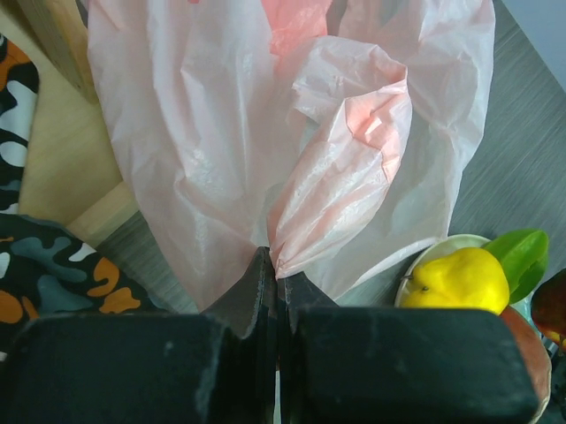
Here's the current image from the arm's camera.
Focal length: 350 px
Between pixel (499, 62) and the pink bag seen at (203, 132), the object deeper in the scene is pixel (499, 62).
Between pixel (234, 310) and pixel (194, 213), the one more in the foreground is pixel (234, 310).
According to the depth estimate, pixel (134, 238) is 31.4 cm from the camera.
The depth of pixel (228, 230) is 13.6 cm.
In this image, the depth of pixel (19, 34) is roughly 30.2 cm.
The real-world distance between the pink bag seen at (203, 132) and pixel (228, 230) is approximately 4.3 cm.
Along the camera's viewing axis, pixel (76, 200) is 30.1 cm out.
